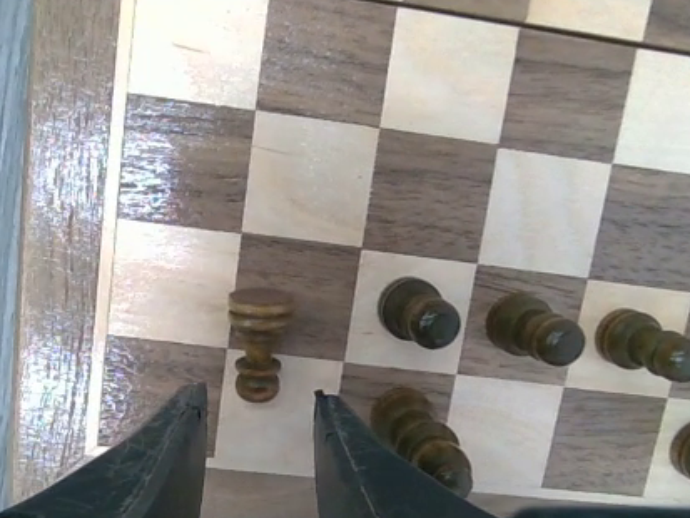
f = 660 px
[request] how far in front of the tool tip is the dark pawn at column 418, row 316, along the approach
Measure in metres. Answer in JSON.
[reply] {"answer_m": 0.012}
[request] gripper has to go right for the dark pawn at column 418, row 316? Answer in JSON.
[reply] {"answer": true}
